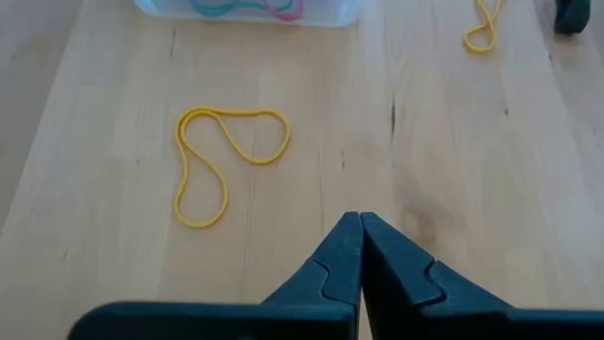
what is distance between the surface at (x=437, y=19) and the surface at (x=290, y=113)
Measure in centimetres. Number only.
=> 15.4
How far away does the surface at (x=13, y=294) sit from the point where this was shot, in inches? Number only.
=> 7.9
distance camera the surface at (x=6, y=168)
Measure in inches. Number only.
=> 8.9
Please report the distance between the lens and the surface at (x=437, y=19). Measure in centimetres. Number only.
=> 29.5
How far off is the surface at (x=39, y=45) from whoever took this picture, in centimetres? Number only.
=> 26.2
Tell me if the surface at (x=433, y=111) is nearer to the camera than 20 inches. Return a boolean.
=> True
